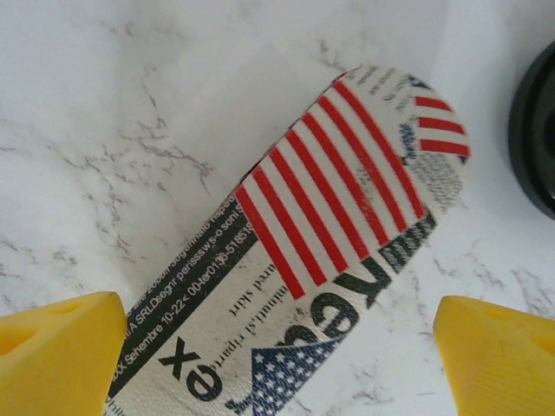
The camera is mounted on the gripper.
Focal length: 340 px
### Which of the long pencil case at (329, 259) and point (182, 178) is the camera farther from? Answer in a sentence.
Looking at the long pencil case at (329, 259) and point (182, 178), the one further back is point (182, 178).

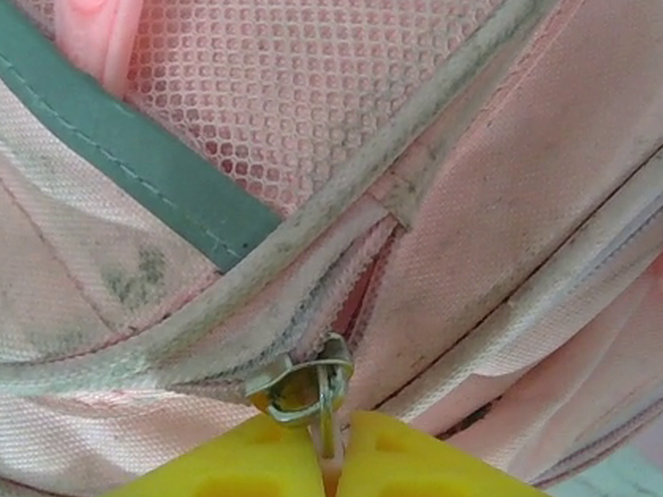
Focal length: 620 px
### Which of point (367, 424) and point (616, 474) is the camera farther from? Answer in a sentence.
Looking at point (367, 424) and point (616, 474), the one further back is point (616, 474).

